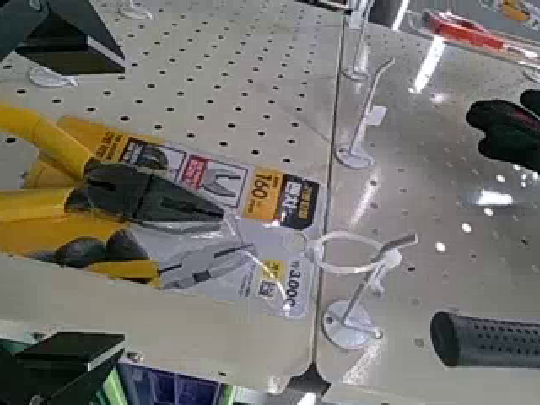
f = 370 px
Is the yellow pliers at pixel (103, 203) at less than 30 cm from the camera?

yep

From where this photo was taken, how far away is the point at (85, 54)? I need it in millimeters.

That's 120 mm.

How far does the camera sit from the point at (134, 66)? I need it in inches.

Around 15 in.

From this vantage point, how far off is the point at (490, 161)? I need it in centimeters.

38 cm.

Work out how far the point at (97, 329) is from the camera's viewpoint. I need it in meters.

Maybe 0.20 m.

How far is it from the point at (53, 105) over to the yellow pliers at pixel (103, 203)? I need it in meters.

Close to 0.21 m.

